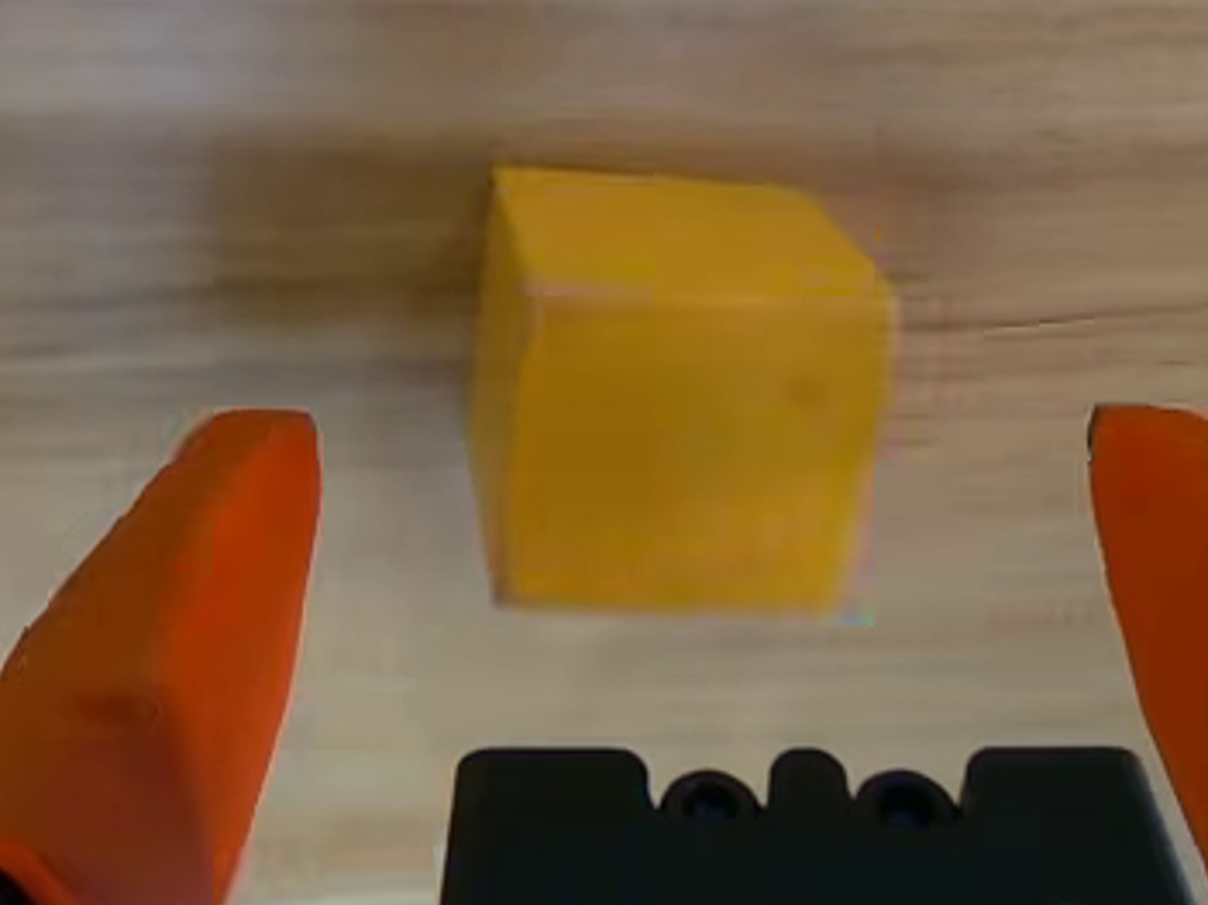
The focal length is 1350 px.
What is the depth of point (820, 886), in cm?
7.5
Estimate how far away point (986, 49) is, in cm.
17.3
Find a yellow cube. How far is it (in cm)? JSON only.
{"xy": [679, 387], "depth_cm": 13.6}
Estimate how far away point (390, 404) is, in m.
0.18
